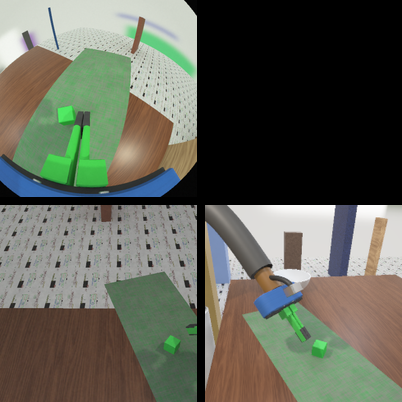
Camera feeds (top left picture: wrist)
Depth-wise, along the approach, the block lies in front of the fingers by 1.3 in.
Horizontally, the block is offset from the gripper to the left.
